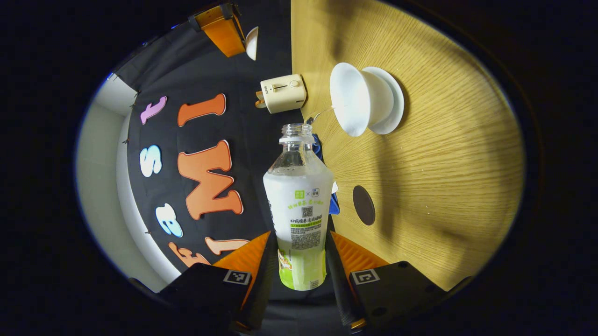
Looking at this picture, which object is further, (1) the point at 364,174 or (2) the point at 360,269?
(1) the point at 364,174

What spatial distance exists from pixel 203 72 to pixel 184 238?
1098 millimetres

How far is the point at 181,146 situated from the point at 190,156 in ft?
0.321

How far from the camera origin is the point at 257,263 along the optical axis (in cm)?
8.3

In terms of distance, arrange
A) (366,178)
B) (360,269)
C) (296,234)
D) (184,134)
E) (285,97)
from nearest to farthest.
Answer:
(360,269), (296,234), (366,178), (285,97), (184,134)

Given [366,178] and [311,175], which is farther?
[366,178]

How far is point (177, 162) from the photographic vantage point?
0.561 meters

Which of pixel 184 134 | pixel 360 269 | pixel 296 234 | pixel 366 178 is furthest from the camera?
pixel 184 134

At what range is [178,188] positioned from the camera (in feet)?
1.864

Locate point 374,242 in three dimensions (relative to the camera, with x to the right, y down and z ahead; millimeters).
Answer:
(146, 158, 230)

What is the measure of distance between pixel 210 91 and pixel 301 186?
0.809 m

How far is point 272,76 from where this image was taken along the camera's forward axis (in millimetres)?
580

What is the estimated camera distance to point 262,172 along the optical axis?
59.2cm

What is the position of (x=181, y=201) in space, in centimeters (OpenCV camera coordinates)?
(-60.0, 18.1, 57.2)

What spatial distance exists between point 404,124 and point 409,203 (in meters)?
0.101

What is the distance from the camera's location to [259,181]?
0.588 metres

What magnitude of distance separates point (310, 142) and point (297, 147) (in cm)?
1.1

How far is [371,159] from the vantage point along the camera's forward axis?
0.206m

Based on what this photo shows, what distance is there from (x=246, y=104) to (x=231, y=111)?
3.09 inches

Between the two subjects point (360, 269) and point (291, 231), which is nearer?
point (360, 269)

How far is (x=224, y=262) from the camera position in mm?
78

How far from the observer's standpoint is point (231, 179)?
0.568 meters

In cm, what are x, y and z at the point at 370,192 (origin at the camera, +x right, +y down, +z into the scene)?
(12.1, 4.3, 22.7)
